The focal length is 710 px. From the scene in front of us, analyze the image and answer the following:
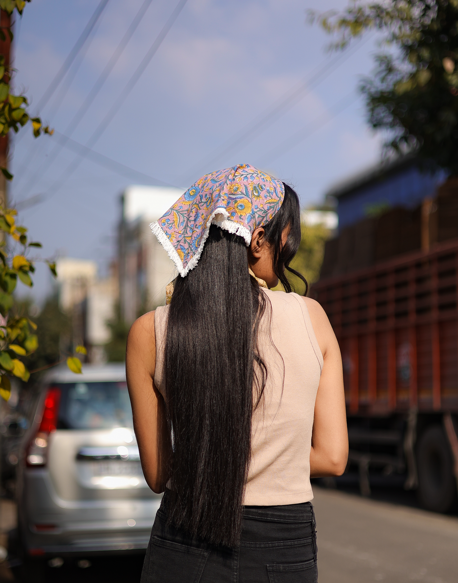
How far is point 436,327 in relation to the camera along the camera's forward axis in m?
9.16

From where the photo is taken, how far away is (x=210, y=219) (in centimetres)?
171

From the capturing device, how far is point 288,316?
5.65 ft

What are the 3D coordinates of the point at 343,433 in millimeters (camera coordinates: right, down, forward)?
(288, 356, 1768)

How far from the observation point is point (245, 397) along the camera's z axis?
5.41 ft

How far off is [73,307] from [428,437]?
43975mm

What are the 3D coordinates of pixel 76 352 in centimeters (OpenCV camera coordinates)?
(-63, 25, 292)

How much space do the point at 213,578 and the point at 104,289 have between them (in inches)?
2451

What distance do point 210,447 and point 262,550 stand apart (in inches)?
10.6

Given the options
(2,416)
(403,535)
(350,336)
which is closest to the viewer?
(403,535)

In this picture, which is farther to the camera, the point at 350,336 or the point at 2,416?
the point at 350,336

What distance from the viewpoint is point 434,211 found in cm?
951

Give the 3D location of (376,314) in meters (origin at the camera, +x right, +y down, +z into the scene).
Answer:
(2.25, 0.35, 10.78)

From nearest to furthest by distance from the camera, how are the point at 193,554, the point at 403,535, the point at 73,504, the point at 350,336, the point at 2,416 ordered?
the point at 193,554 → the point at 73,504 → the point at 403,535 → the point at 2,416 → the point at 350,336

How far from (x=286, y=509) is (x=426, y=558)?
17.3ft

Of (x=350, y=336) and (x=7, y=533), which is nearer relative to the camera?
(x=7, y=533)

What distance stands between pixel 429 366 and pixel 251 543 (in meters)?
8.17

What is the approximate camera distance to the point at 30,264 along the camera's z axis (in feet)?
9.22

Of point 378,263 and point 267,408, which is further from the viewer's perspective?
point 378,263

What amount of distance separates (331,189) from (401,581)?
30.8 metres

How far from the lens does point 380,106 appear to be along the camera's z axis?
9.18 metres

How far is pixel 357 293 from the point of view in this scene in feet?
37.2

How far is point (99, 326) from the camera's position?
2421 inches
